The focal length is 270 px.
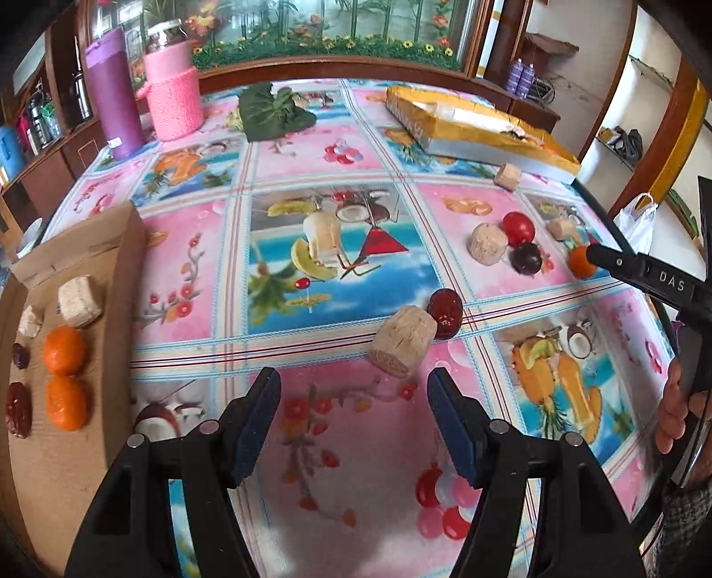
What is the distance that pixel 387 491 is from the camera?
105 mm

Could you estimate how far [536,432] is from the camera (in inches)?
4.82

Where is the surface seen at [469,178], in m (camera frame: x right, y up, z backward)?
(0.124, 0.131, -0.256)

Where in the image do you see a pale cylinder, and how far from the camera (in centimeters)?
(402,340), 12.3 centimeters

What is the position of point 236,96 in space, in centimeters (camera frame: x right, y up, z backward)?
(-20.6, 35.5, -34.6)

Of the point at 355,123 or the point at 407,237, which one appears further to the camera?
the point at 355,123

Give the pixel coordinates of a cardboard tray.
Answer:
(110, 274)

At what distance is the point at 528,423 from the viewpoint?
126 mm

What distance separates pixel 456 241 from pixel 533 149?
22.0cm

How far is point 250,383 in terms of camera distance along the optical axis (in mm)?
129

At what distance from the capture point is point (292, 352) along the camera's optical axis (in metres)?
0.141

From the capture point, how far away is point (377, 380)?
13.7cm

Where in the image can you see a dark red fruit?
(445, 307)

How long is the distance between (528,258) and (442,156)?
17.2cm

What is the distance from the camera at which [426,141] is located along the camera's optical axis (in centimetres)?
26.1

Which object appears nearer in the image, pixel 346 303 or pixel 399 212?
pixel 346 303

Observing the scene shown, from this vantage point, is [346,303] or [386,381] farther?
[346,303]

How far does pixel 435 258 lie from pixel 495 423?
133 millimetres

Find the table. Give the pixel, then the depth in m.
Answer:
(312, 146), 0.261 m

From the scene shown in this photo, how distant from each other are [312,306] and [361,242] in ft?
0.197

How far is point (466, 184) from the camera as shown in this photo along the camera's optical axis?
24.8cm
